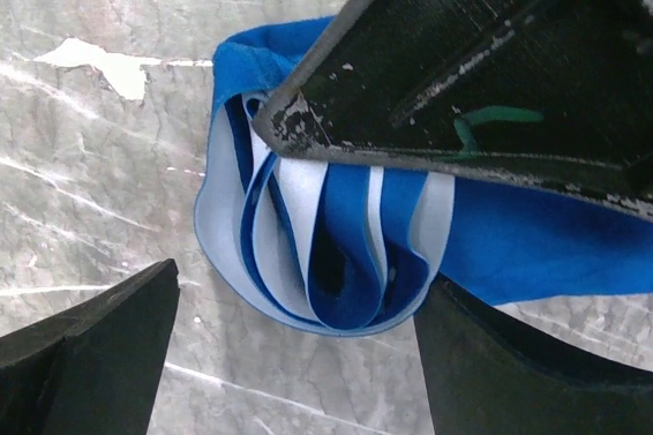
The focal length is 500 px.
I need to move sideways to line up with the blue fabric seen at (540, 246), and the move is 3.0 inches to the right.
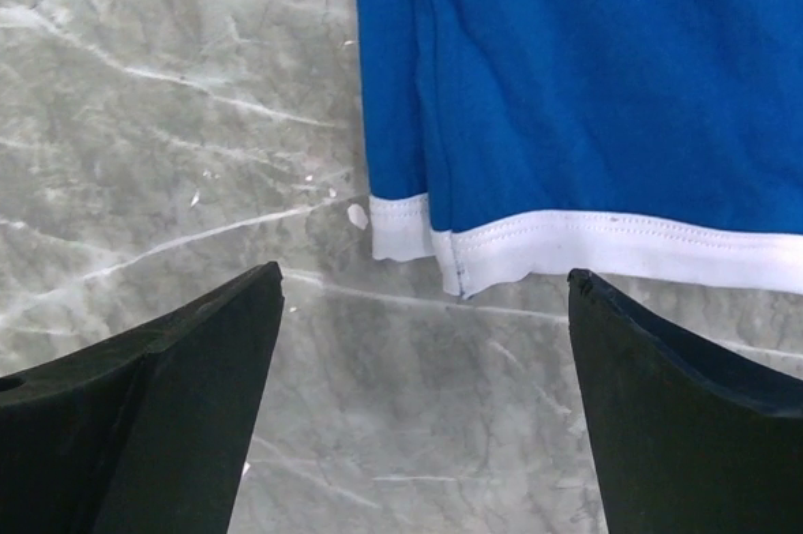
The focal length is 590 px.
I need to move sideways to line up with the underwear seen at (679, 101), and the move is 2.7 inches to the right.
